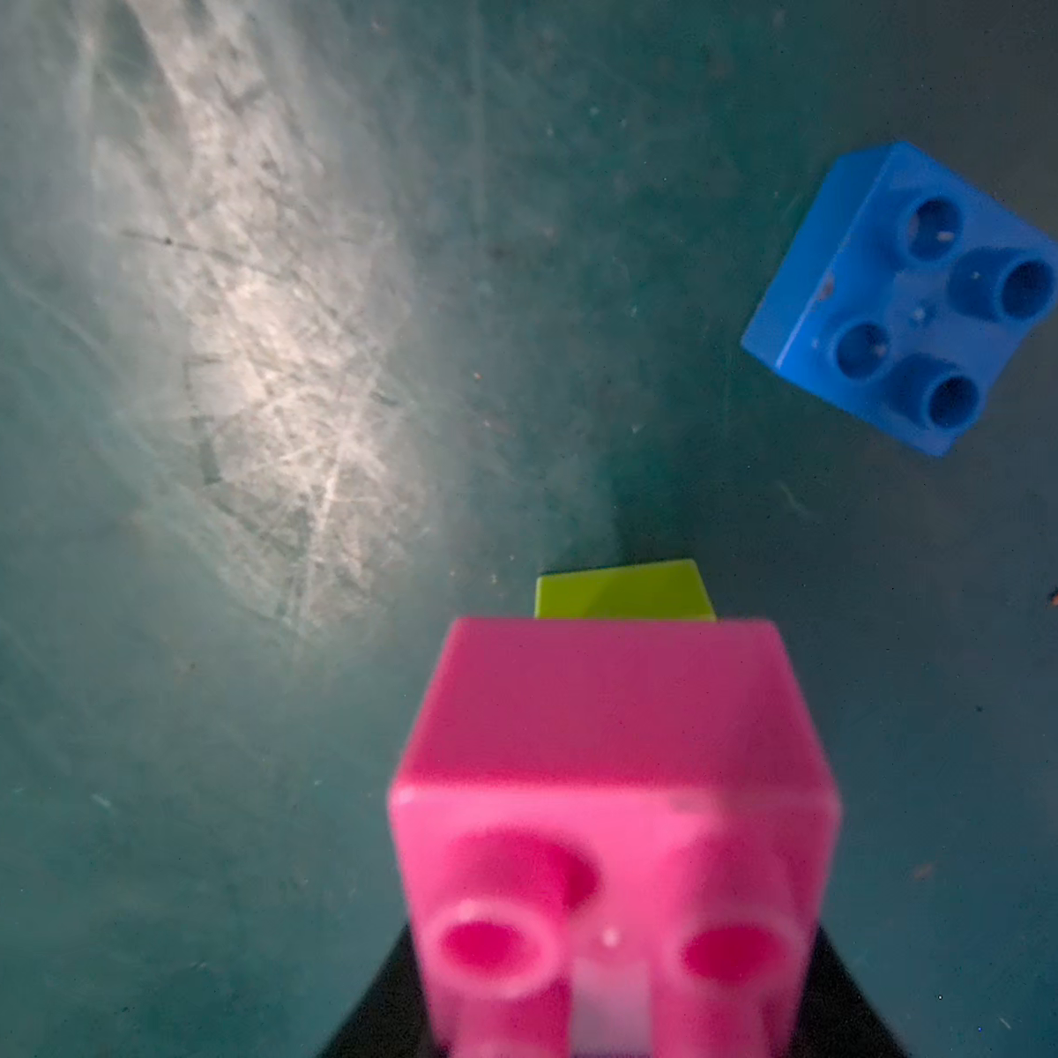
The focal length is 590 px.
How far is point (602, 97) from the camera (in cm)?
8.9
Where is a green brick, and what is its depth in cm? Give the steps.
Position in the image: (624, 589)
Endpoints: (536, 589), (705, 589)
Span in pixels = 705 − 536 = 169 px
Actual span ≈ 3.2 cm
Distance = focal length × actual span / span in pixels = 590 × 3.2 / 169 = 11.2 cm
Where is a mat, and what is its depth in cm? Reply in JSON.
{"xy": [118, 641], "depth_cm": 11.8}
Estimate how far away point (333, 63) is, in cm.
8.6
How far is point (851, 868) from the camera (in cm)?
15.5
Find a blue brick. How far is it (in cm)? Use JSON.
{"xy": [910, 291], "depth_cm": 8.4}
